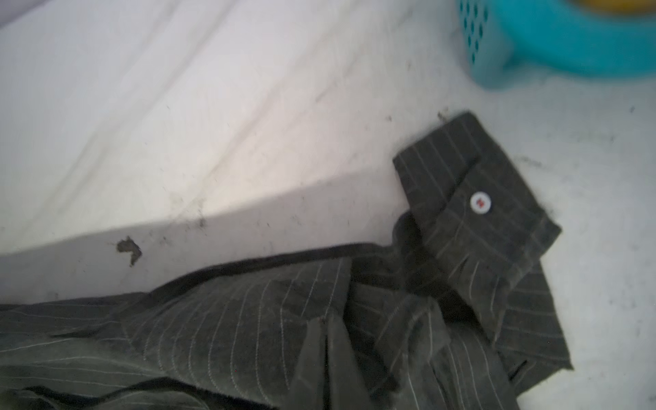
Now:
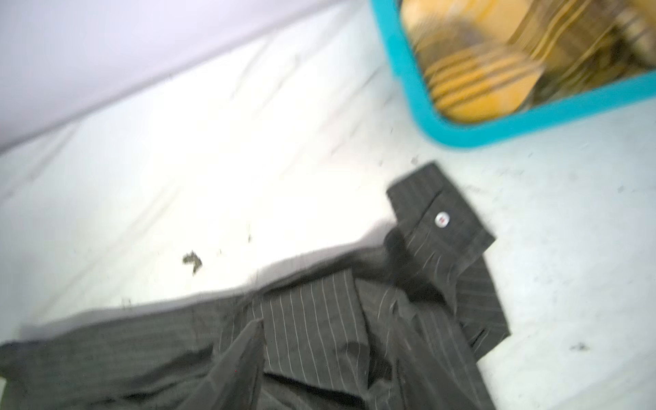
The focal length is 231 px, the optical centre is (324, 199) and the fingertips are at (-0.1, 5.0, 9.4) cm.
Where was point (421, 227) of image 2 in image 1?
[449, 215]
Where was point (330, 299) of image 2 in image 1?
[308, 303]
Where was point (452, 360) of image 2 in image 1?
[486, 407]
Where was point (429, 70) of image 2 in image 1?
out of view
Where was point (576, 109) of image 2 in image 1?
out of view
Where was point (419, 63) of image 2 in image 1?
out of view
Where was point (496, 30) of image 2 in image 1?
out of view
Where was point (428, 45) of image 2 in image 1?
out of view
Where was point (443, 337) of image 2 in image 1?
[477, 375]
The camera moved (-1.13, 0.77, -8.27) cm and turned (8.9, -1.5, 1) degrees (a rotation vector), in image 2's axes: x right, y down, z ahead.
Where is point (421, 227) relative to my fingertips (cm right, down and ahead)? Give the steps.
In image 1: (449, 215)
Lens distortion: small
Corrected for the turn = (449, 215) rotated by (-8.9, 1.5, -1) degrees = (460, 250)
Parallax in x = 460 - 421 = 39 px
Pixels from centre = 460 - 324 = 136 px
Depth = (focal length × move right - pixels from centre × move ahead) / parallax = (231 × (-1.13) - 136 × (-8.27)) / 39 = (-261.03 - (-1124.72)) / 39 = 863.69 / 39 = 22.1 cm
Right of the camera ≈ 9.3 cm
Down from the camera ≈ 2.5 cm
From the fingertips = (right, down, depth) - fingertips = (9.3, 2.5, 22.1) - (-0.1, 5.0, 9.4) = (9.4, -2.5, 12.7) cm
Is that point where the fingertips would close? no
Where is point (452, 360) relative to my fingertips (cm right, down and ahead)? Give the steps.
In image 1: (486, 407)
Lens distortion: small
Corrected for the turn = (486, 407) rotated by (-8.9, 1.5, -1) degrees = (530, 485)
Parallax in y = 485 - 360 = 125 px
Pixels from centre = 485 - 199 = 286 px
Depth = (focal length × move down - pixels from centre × move ahead) / parallax = (231 × 0.77 - 286 × (-8.27)) / 125 = (177.87 - (-2365.22)) / 125 = 2543.09 / 125 = 20.3 cm
Right of the camera ≈ 11.2 cm
Down from the camera ≈ 13.3 cm
From the fingertips = (right, down, depth) - fingertips = (11.2, 13.3, 20.3) - (-0.1, 5.0, 9.4) = (11.3, 8.3, 10.9) cm
Is that point where the fingertips would close? no
